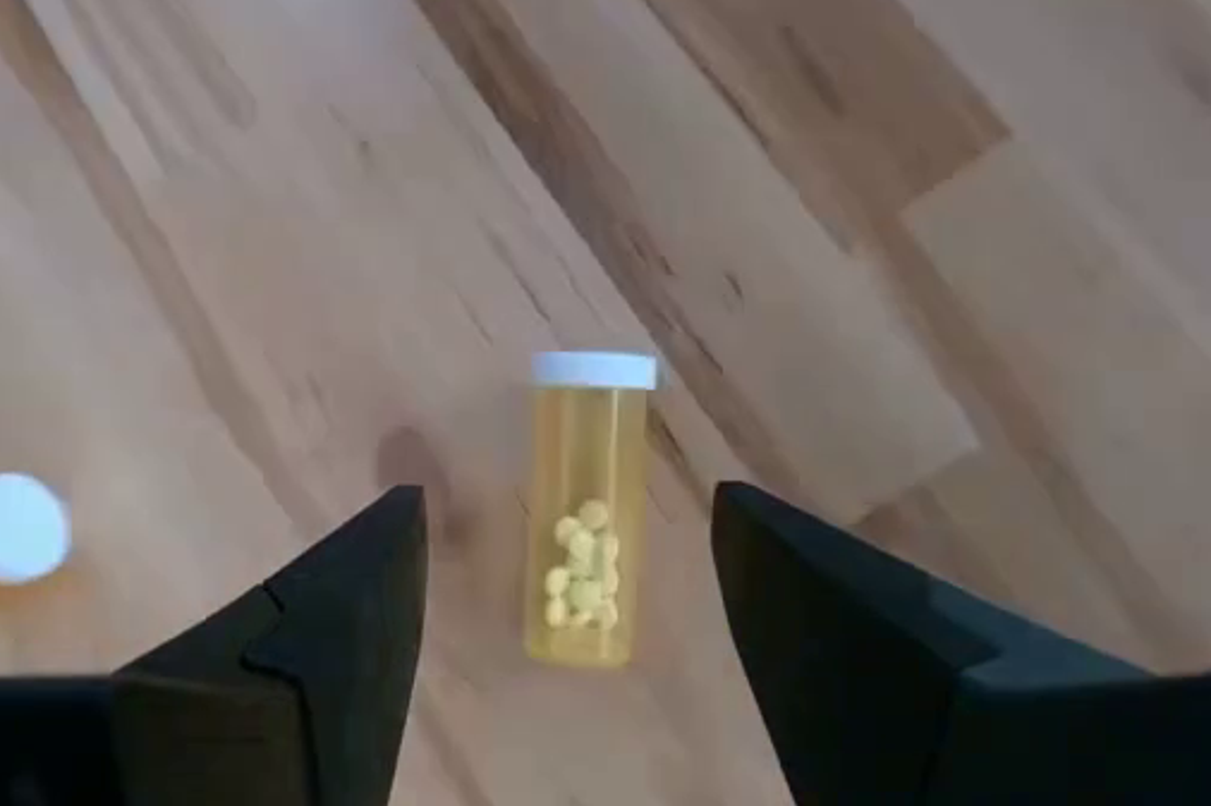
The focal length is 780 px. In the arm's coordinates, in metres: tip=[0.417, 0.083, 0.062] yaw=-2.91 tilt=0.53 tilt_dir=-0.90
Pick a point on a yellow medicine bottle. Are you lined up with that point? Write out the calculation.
Yellow medicine bottle: at (592, 513)
Where the gripper would land: (628, 498)
Offset right in the picture ≈ -0.008 m
Offset up in the picture ≈ -0.003 m
Picture right, in the arm's axes = (cos(yaw), sin(yaw)) = (cos(-2.91), sin(-2.91)) = (-0.973, -0.230)
Picture up, in the arm's axes = (-sin(yaw), cos(yaw)) = (0.230, -0.973)
Move = offset right × picture right + offset up × picture up = -0.008 × (-0.973, -0.230) + (-0.003) × (0.230, -0.973) = (0.007, 0.005) m
New position = tip + move = (0.417, 0.083) + (0.007, 0.005) = (0.424, 0.088) m
Distance to move = √(0.007² + 0.005²) = 0.009 m
Lined up (within 0.02 m)? 0.009 < 0.02, so yes
